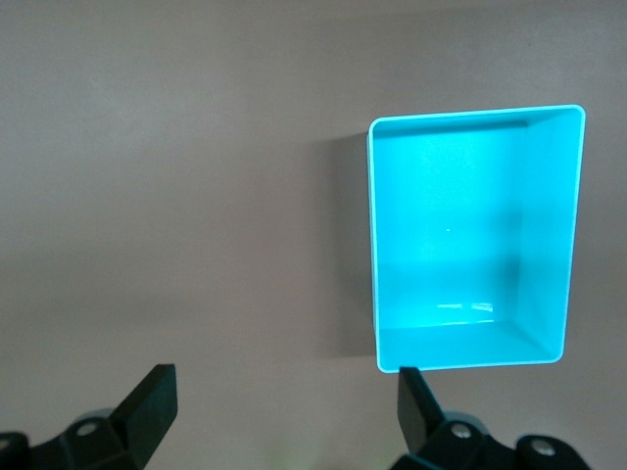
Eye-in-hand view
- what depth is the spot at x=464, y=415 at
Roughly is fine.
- Around 0.60 meters
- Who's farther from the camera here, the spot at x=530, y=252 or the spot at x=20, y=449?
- The spot at x=530, y=252
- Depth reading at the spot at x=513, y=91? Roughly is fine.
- Around 0.50 meters
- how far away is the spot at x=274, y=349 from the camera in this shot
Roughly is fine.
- Around 0.59 meters
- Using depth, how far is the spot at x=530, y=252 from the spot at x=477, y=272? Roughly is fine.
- Around 0.08 meters
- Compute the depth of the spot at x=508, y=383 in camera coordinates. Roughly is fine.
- Around 0.59 meters
